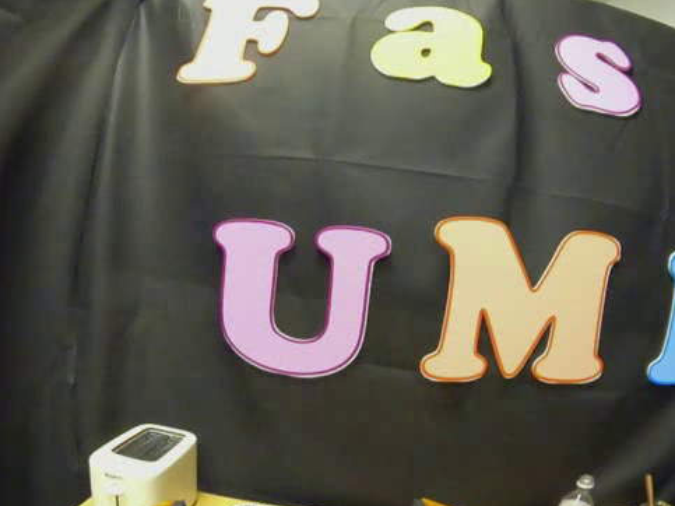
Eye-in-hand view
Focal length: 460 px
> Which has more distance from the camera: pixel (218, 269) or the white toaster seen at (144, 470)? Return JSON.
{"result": "pixel (218, 269)"}
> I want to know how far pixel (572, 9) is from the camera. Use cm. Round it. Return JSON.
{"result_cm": 75}
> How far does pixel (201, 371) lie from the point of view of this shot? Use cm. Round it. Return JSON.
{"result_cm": 74}
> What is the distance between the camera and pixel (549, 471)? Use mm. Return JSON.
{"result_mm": 662}
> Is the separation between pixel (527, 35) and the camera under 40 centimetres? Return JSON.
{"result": false}
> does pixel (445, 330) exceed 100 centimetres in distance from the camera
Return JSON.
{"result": false}
